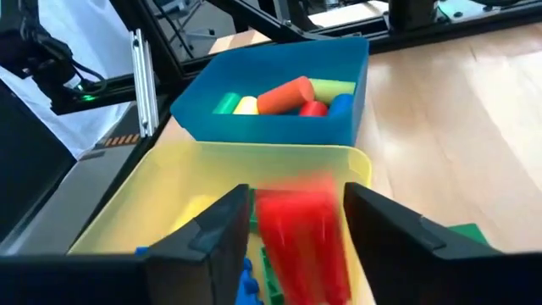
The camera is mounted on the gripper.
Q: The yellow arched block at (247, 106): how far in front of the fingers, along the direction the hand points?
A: approximately 20.8 centimetres
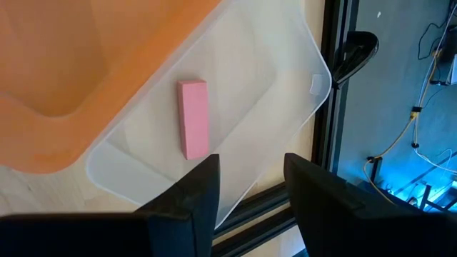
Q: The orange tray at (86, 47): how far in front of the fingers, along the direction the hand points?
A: approximately 8.5 centimetres
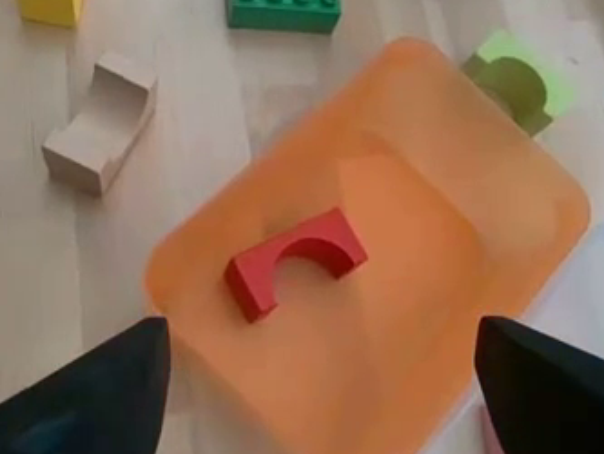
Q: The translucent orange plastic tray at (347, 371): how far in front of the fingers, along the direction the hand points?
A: approximately 16.2 centimetres
